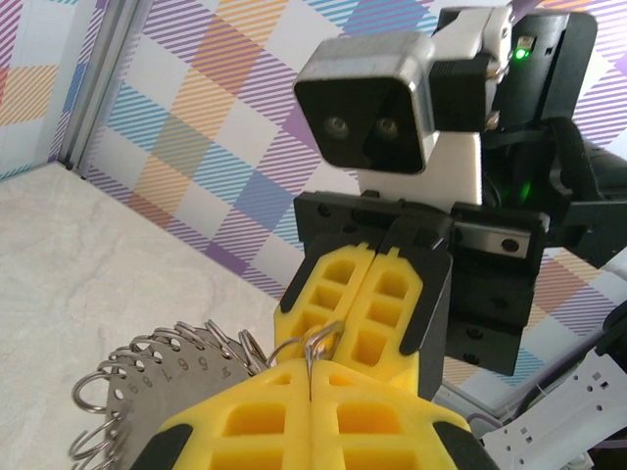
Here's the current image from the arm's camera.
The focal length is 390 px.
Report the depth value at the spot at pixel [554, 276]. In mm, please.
701 millimeters
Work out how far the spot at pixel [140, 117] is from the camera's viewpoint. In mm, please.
669 millimeters
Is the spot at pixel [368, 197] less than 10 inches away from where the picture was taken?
yes
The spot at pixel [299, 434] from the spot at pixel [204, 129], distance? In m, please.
0.667 meters
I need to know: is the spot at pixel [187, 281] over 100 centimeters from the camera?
no
